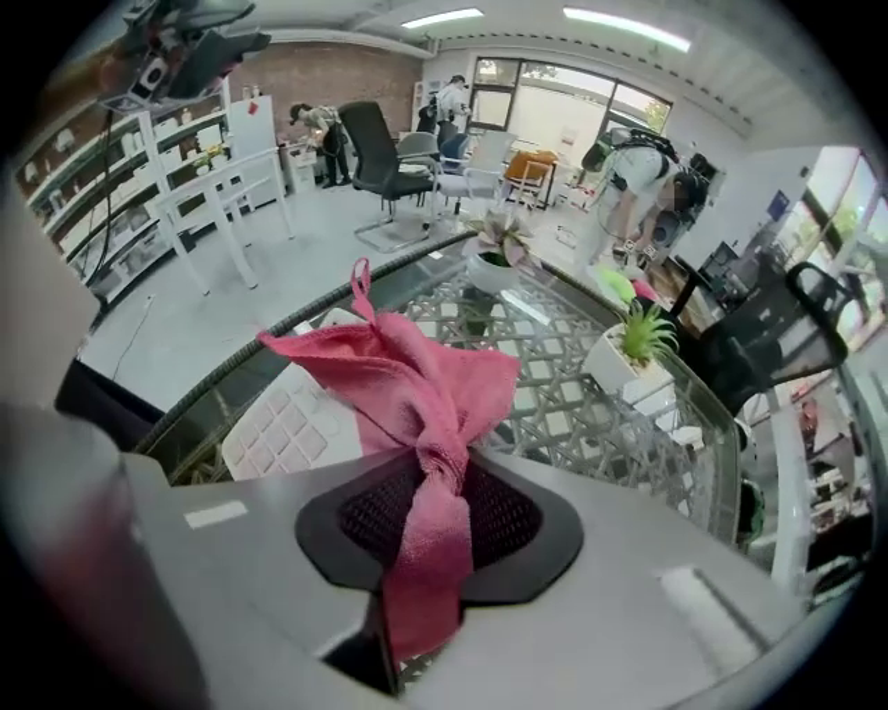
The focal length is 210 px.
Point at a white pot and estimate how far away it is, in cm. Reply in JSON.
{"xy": [489, 278], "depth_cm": 22.1}
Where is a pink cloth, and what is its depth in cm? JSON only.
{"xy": [433, 398], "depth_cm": 10.6}
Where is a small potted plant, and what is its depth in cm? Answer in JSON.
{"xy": [501, 247], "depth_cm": 19.2}
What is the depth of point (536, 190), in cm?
203.0
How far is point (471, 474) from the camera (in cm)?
8.8
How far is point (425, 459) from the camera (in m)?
0.09
